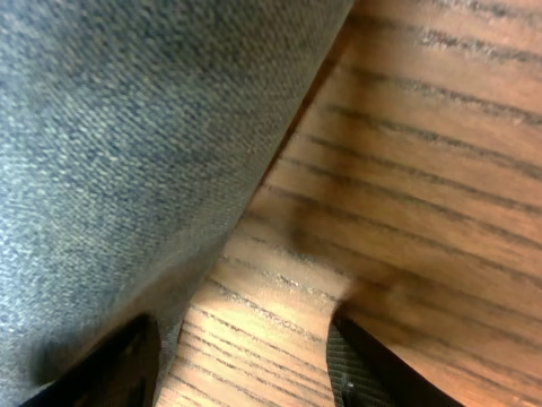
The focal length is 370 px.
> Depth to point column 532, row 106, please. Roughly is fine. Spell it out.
Seven centimetres.
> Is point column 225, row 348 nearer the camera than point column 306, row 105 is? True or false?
False.
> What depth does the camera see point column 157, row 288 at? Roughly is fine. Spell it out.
Eight centimetres.
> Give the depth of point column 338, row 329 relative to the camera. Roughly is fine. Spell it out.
Nine centimetres.
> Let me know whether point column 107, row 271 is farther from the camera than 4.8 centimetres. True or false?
True.
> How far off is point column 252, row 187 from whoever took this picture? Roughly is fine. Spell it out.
Eight centimetres.
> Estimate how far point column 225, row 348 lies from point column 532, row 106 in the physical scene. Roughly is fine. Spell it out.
Nine centimetres.
